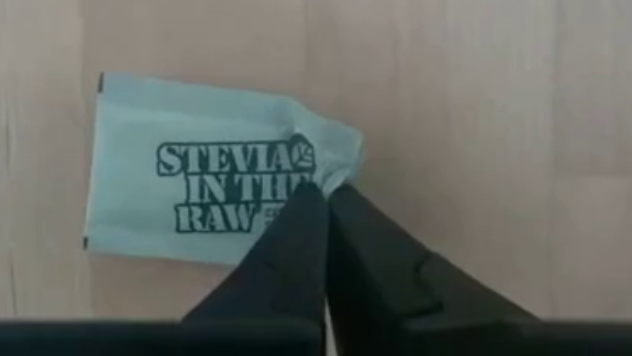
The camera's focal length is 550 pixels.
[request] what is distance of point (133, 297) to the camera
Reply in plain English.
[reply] The camera sees point (133, 297) at a depth of 108mm.
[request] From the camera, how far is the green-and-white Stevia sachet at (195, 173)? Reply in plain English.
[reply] The green-and-white Stevia sachet at (195, 173) sits 101mm from the camera.
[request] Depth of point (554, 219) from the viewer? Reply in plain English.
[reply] In camera coordinates, point (554, 219) has a depth of 102mm.
